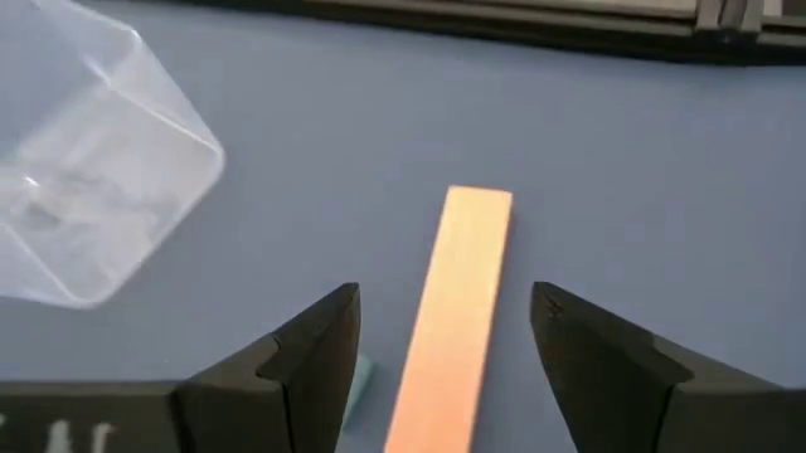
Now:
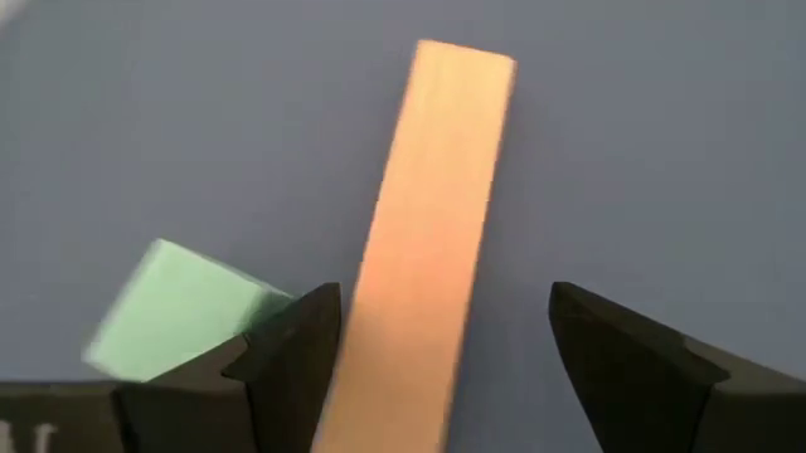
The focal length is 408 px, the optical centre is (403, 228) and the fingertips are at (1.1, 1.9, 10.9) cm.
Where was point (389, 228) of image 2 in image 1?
[427, 315]
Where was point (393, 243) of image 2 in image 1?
[430, 325]
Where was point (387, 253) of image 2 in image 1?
[427, 330]
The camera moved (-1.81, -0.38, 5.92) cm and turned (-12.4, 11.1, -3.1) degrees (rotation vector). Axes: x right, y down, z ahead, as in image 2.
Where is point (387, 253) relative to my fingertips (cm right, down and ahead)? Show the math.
In image 1: (427, 330)
Lens distortion: small
Without the rotation = (427, 330) rotated by (12.4, -11.1, 3.1) degrees = (345, 239)
Parallax in x = 345 − 387 = -42 px
Pixels from centre = 345 − 403 = -58 px
Depth = (focal length × move right − pixels from centre × move ahead) / parallax = (408 × (-1.81) − (-58) × 5.92) / (-42) = (-738.48 − (-343.36)) / (-42) = -395.12 / (-42) = 9.4 cm
Right of the camera = (x − centre x) × depth / focal length = (387 − 403) × 9.4 / 408 = -0.4 cm
Down from the camera = (y − centre y) × depth / focal length = (253 − 228) × 9.4 / 408 = 0.6 cm
Offset = (right, down, depth) − fingertips = (-0.4, 0.6, 9.4) − (1.1, 1.9, 10.9) = (-1.5, -1.3, -1.5) cm
Between the fingers? maybe
